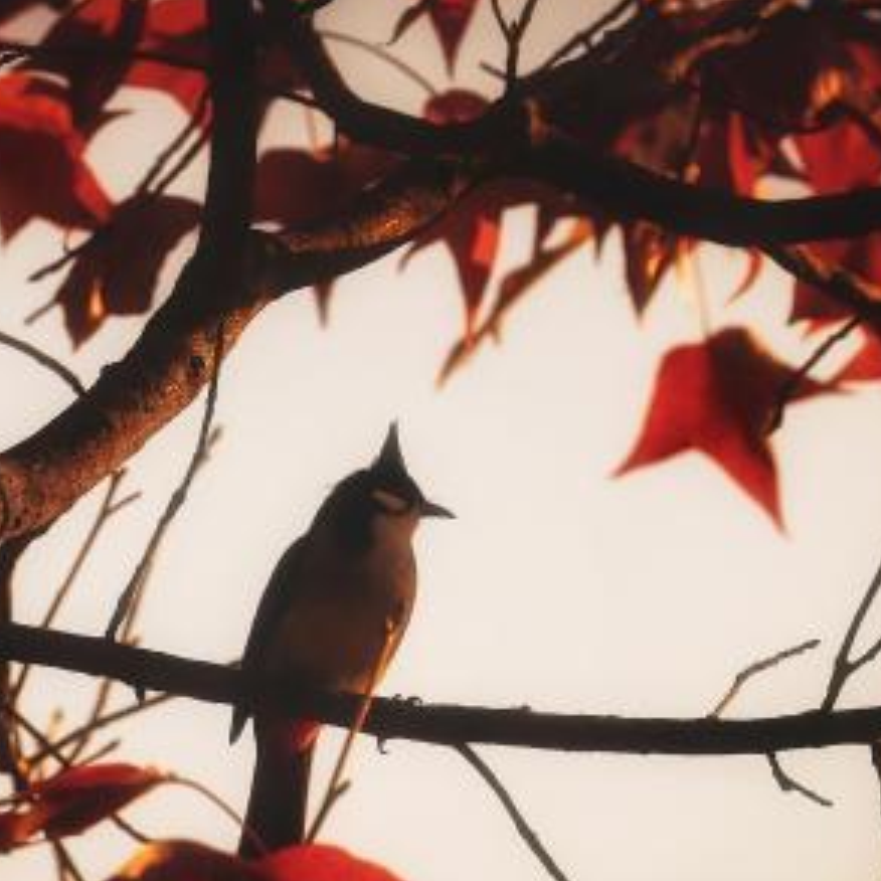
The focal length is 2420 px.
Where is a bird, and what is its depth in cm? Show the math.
Position in the image: (330, 626)
Endpoints: (242, 852), (393, 426)
Size in pixels = √((393 − 242)² + (852 − 426)²) = 452 px
Actual size ≈ 19.0 cm
Depth = focal length × actual size ÷ size in pixels = 2420 × 19.0 ÷ 452 = 101.7 cm
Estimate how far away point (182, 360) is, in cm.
65.0
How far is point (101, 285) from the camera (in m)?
0.730
